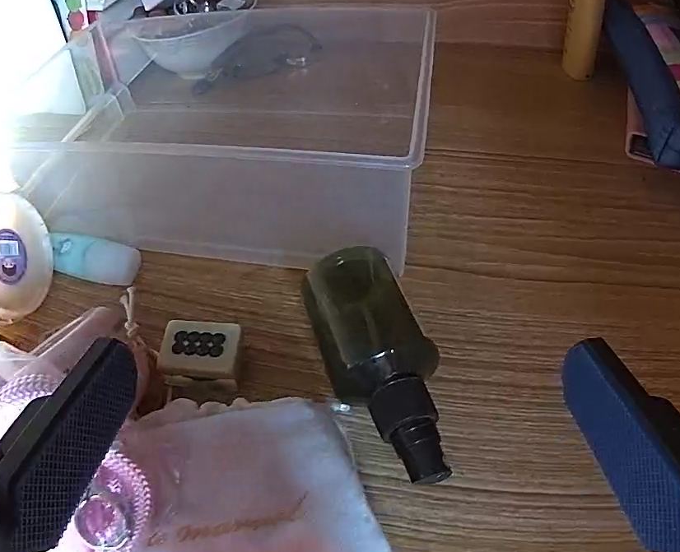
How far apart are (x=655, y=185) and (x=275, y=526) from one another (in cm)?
27.3

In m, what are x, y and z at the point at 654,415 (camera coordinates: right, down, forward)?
(0.054, 0.026, 0.075)

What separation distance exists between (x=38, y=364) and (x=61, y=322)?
0.100 m

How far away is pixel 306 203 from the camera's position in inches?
8.23

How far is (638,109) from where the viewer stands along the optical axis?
25.7cm

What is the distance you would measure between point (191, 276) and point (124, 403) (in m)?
0.155

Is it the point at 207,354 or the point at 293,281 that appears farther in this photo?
the point at 293,281

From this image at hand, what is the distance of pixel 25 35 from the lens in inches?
12.74

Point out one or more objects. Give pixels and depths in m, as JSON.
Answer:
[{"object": "pink bag", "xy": [240, 527], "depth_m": 0.133}, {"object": "desk", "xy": [563, 248], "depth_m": 0.239}, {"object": "dark green bottle", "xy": [370, 322], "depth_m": 0.180}]

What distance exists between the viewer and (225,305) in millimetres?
238

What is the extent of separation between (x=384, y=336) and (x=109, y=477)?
0.331 feet

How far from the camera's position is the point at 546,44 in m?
0.371

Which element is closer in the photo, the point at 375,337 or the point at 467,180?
the point at 375,337

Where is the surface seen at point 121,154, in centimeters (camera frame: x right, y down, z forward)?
(-9.7, -5.1, 20.6)

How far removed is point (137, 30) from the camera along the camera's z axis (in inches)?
12.60

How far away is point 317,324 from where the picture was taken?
0.198 meters

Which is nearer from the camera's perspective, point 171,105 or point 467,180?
point 467,180

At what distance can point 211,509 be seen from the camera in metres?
0.136
